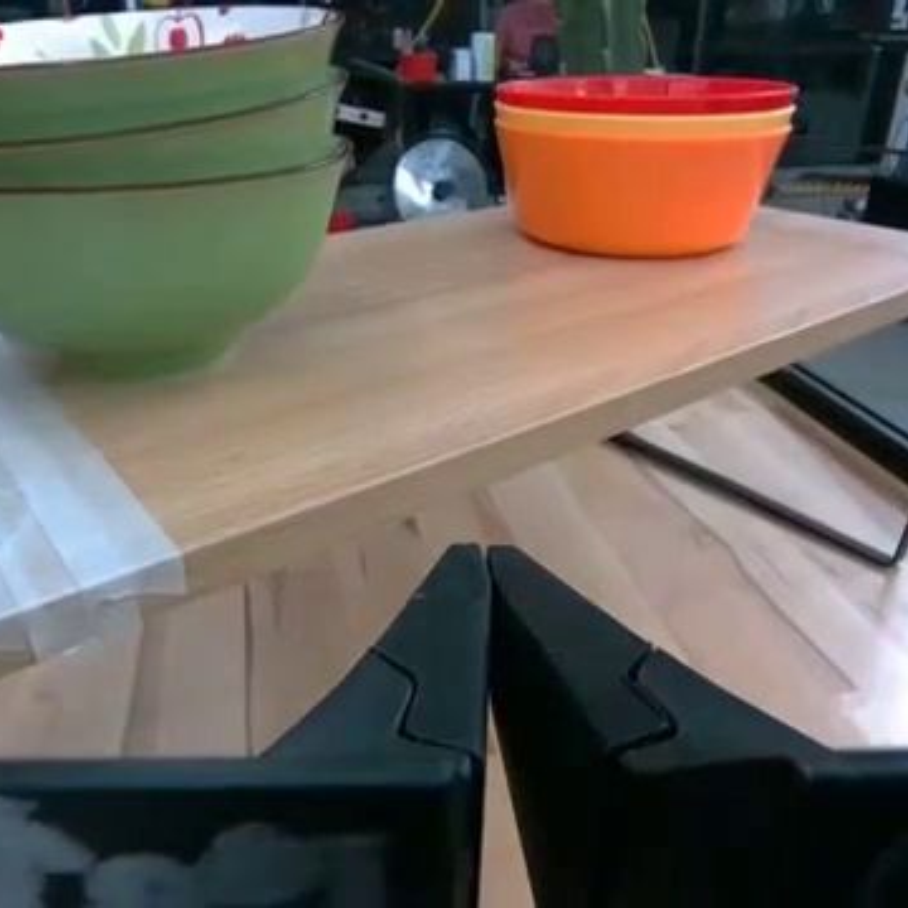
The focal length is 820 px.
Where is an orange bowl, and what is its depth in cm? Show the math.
Location: (641, 197)
Edge pixels: (509, 187), (761, 194)
Span in the image = sqrt((761 - 509)^2 + (194 - 187)^2) = 252 px
Actual span ≈ 9.8 cm
Depth = focal length * actual span / span in the image = 820 * 9.8 / 252 = 31.9 cm
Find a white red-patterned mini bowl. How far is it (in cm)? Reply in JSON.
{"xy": [119, 71], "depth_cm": 15.2}
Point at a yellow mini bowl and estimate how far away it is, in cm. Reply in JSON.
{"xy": [541, 122], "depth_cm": 30.5}
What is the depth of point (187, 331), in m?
0.200
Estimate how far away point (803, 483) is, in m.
0.453
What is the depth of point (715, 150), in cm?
29.0
